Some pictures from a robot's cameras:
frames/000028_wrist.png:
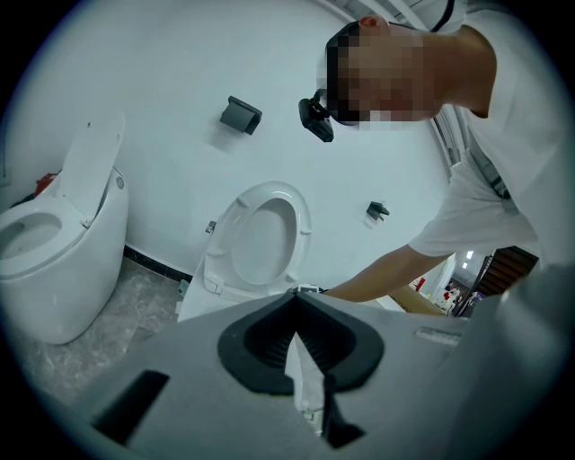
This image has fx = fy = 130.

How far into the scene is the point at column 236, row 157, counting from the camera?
Around 64.7 centimeters.

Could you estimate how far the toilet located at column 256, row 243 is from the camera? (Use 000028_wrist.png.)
Roughly 49.2 centimeters from the viewpoint.

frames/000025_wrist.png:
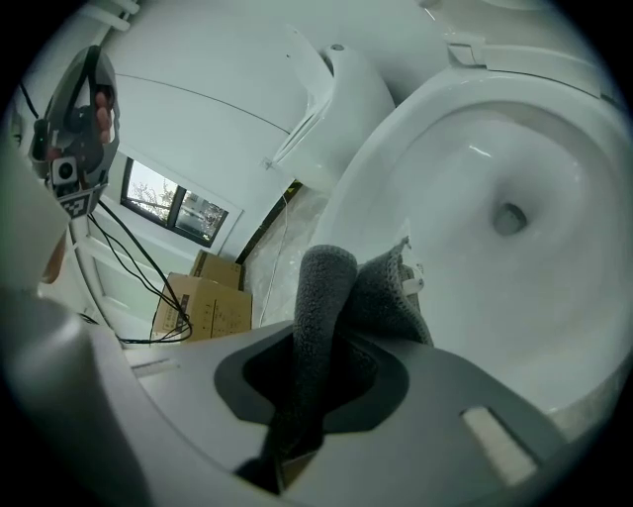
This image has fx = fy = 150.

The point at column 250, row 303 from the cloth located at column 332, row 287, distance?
Just about 126.7 centimeters.

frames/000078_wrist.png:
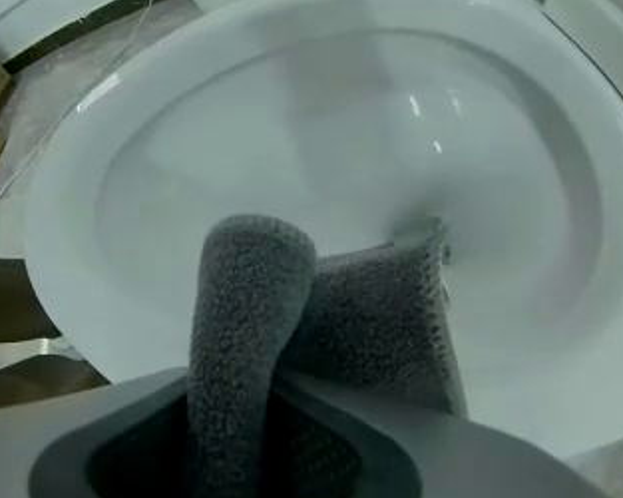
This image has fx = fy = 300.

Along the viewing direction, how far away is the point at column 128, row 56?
The depth is 87.2 centimeters.

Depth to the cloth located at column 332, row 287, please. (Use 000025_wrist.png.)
Around 8.7 centimeters.

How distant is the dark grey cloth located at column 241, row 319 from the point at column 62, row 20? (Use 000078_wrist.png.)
Just about 184.5 centimeters.

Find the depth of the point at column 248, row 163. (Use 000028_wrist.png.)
Close to 67.4 centimeters.

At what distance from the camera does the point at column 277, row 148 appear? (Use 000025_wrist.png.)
Looks like 115.7 centimeters.

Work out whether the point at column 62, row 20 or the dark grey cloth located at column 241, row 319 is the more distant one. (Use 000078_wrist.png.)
The point at column 62, row 20, by depth.

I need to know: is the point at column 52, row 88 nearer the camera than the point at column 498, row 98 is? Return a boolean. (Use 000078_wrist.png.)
False

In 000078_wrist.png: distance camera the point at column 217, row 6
About 57.6 centimeters.

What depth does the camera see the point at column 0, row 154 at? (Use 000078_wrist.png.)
I'd estimate 75.6 centimeters.

